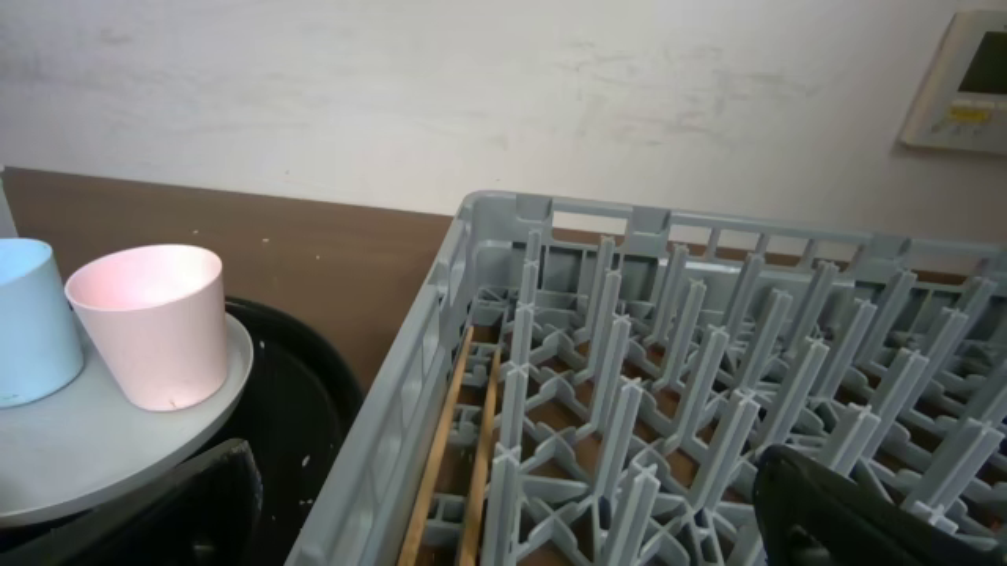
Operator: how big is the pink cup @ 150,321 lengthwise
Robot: Roughly 4.0 inches at its longest.
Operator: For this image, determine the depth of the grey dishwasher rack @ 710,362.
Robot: 11.4 inches, roughly.
